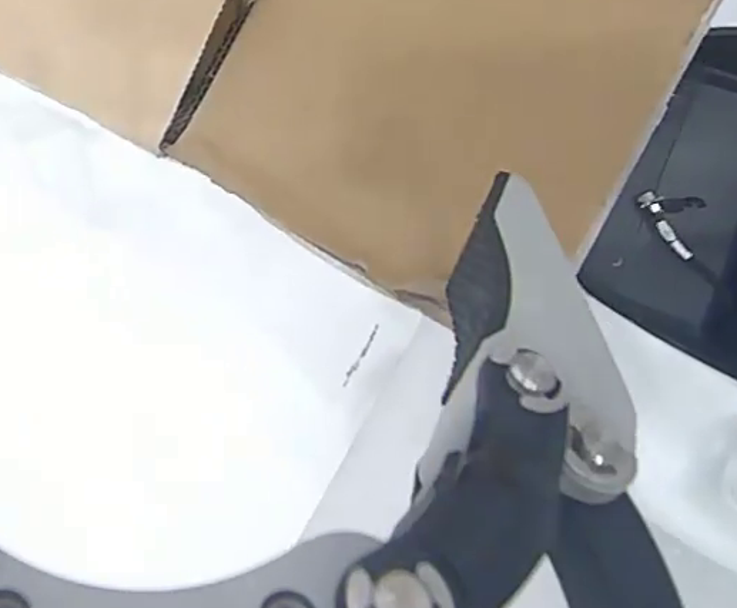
Q1. Which one is farther, camera-wise: the surface at (623, 341) or the surface at (288, 298)?
A. the surface at (288, 298)
B. the surface at (623, 341)
A1. B

Q2. Is the surface at (335, 44) nearer than 0.5 m to the camera or not?
A. Yes
B. No
A2. A

Q3. The surface at (4, 375) vs the surface at (362, 93): how much deeper into the scene is the first?
A. 0.184 m
B. 0.095 m
C. 0.358 m
D. 0.697 m
A3. A

Q4. What is the distance between the surface at (509, 232) and the surface at (335, 44), measured point to point?
A. 0.111 m
B. 0.175 m
A4. A

Q5. Which of the surface at (509, 232) and the surface at (144, 304) is the camera farther from?
A. the surface at (144, 304)
B. the surface at (509, 232)
A5. A

Q6. Find the distance between the surface at (362, 93) and the surface at (4, 375).
A. 0.627 m
B. 1.298 m
C. 0.303 m
A6. C

Q7. How far are the surface at (144, 304) and the surface at (623, 341) from each other?
A. 0.737 m
B. 0.447 m
A7. B

